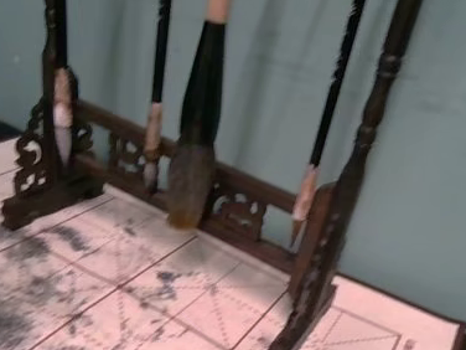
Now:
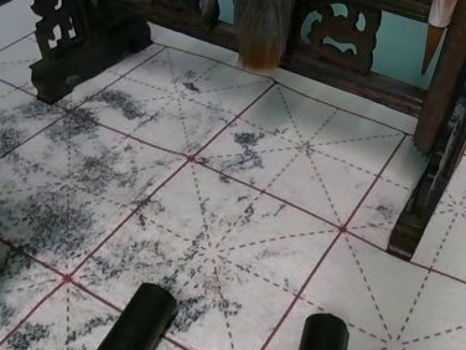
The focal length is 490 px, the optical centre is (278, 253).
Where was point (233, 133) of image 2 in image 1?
[157, 271]
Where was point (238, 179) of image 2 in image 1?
[155, 306]
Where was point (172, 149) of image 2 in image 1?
[106, 278]
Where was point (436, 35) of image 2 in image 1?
[299, 224]
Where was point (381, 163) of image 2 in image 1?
[267, 305]
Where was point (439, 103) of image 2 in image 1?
[301, 268]
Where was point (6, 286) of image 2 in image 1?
out of view
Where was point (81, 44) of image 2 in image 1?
[47, 189]
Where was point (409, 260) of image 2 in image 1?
out of view
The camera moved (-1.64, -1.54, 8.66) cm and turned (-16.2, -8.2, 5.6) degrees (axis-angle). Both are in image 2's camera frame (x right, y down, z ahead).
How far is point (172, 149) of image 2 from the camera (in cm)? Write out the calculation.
In image 1: (106, 278)
Lens distortion: small
Without the rotation = (106, 278) rotated by (16.2, 8.2, -5.6) degrees = (175, 152)
Shift in x = 175 - 172 = 3 px, too small to triangulate
Depth by eye ≈ 29.4 cm
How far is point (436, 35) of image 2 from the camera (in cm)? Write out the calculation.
In image 1: (299, 224)
Lens distortion: small
Without the rotation = (299, 224) rotated by (16.2, 8.2, -5.6) degrees = (364, 71)
Shift in x = 364 - 436 = -72 px
Pixels from centre = 364 - 278 = 86 px
Depth = (focal length × move right - pixels from centre × move ahead) / shift = (490 × (-1.64) - 86 × 8.66) / (-72) = (-803.6 - 744.76) / (-72) = -1548.36 / (-72) = 21.5 cm
